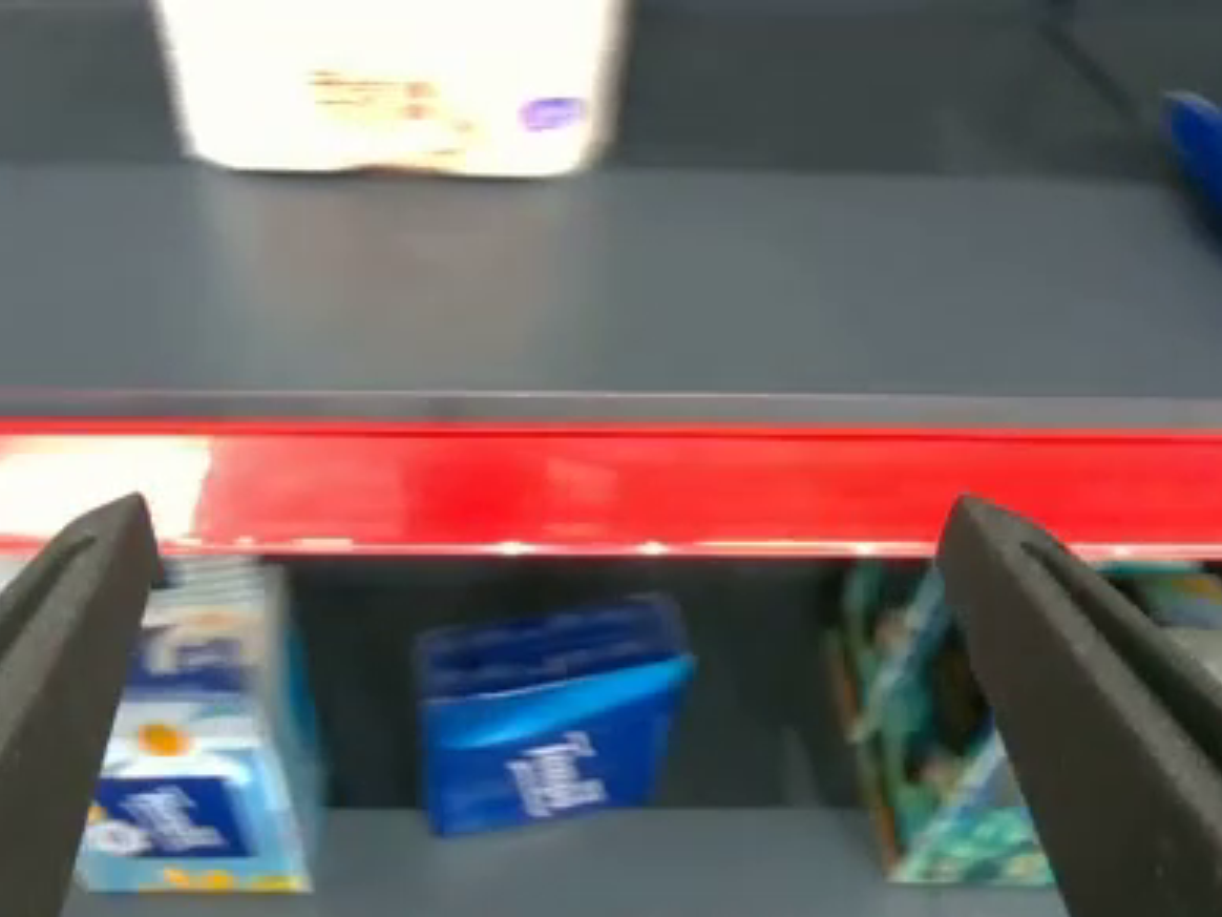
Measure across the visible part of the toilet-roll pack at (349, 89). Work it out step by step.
Actual size ≈ 16.4 cm
Opposite edges: (171, 89), (615, 89)
Size in the image = 615 - 171 = 444 px
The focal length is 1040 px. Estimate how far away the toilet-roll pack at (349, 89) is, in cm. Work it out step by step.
Depth = focal length × actual size / size in the image = 1040 × 16.4 / 444 = 38.4 cm
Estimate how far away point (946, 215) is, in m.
0.379
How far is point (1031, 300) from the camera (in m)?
0.343
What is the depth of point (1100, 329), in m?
0.331
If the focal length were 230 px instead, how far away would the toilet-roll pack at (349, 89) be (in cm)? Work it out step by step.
Depth = focal length × actual size / size in the image = 230 × 16.4 / 444 = 8.5 cm
